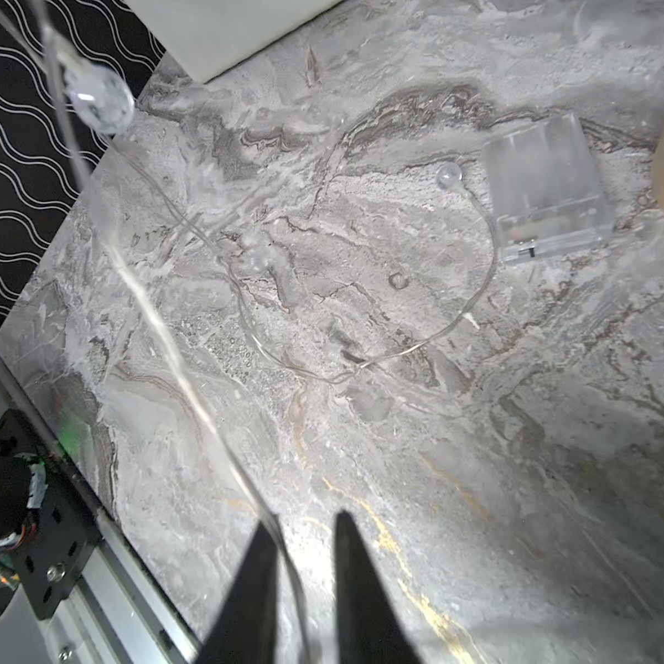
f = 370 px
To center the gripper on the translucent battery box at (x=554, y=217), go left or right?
right
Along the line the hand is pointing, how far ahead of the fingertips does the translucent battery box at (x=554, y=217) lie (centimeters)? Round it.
16 cm
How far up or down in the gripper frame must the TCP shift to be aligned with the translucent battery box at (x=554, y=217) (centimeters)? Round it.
up: 4 cm
